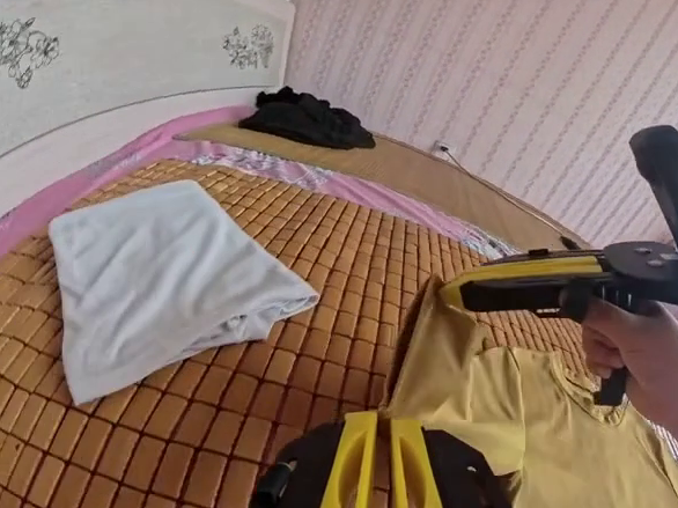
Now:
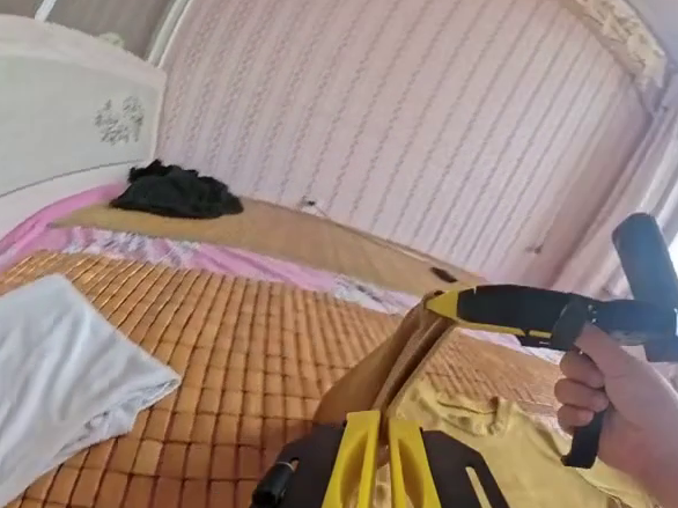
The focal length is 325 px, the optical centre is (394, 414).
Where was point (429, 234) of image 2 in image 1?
[562, 201]
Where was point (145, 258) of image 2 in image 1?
[279, 177]
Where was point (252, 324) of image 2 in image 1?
[389, 257]
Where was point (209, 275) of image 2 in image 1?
[346, 203]
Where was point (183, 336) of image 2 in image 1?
[321, 256]
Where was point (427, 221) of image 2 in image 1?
[562, 187]
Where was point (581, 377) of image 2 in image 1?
moved
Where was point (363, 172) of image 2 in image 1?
[501, 127]
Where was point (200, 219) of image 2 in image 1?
[333, 148]
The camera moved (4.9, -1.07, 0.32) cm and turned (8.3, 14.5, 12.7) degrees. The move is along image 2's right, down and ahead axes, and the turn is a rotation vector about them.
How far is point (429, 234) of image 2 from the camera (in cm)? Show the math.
Same point in image 1: (562, 201)
Lens distortion: too large to triangulate
Depth by eye ≈ 159.9 cm
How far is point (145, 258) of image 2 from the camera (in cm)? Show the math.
Same point in image 1: (279, 177)
Lens distortion: too large to triangulate
Depth by eye ≈ 48.7 cm
